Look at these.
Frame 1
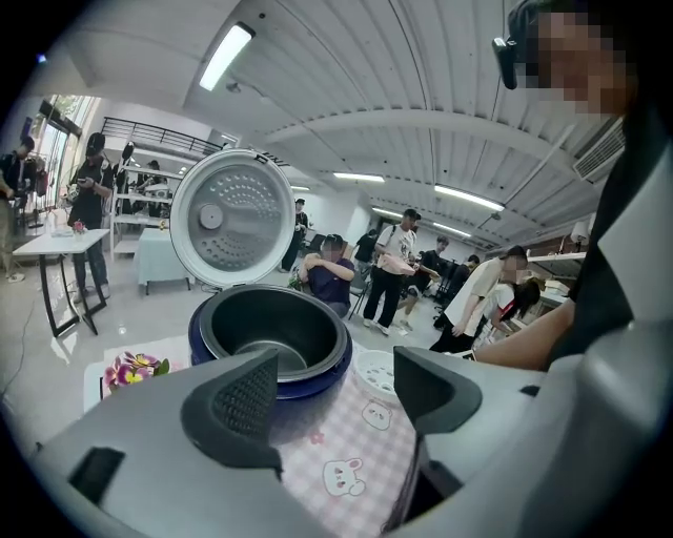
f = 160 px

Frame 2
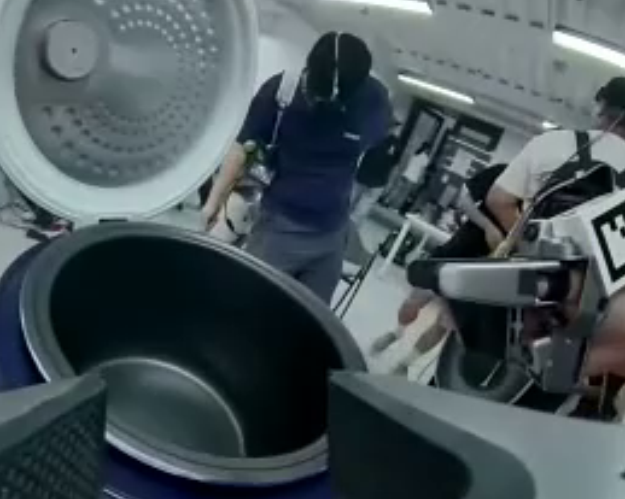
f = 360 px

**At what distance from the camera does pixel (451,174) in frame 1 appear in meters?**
about 2.27 m

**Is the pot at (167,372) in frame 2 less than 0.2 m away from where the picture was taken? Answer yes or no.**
no

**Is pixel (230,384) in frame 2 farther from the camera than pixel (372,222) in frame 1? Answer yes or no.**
no

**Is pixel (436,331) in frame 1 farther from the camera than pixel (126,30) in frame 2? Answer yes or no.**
yes

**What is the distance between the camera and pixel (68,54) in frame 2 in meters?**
about 0.18 m

